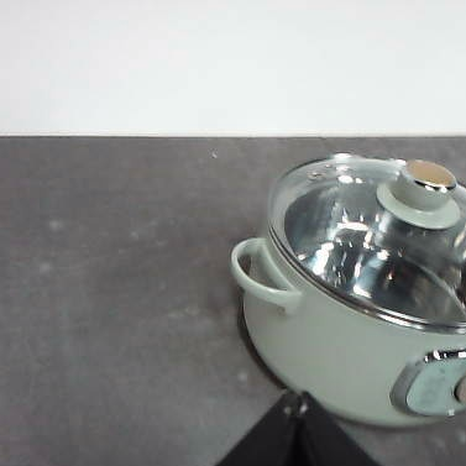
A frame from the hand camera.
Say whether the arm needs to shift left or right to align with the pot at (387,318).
Right.

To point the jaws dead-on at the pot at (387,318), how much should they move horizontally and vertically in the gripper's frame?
Right 2.5 in, then down 3.0 in.

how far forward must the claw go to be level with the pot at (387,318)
9.5 in.

